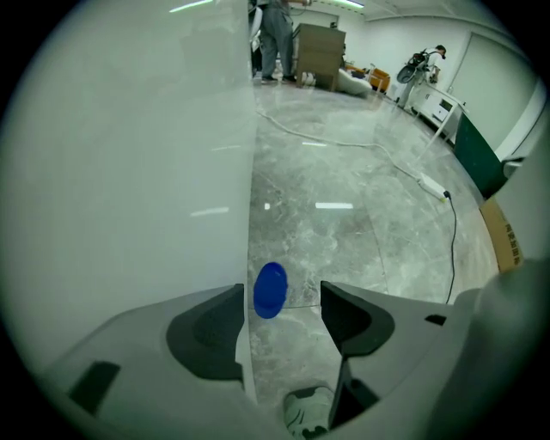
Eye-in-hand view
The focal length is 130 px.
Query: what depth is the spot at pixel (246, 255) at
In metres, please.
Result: Roughly 0.290 m.
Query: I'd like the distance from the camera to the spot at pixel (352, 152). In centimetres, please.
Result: Roughly 49.0 cm.
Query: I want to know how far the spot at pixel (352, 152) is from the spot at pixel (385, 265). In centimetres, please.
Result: Roughly 46.9 cm.
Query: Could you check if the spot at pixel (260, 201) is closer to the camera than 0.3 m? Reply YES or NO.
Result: NO.
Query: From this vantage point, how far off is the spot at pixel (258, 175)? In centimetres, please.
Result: Roughly 40.8 cm.
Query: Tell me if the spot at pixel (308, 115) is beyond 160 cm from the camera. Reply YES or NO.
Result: NO.
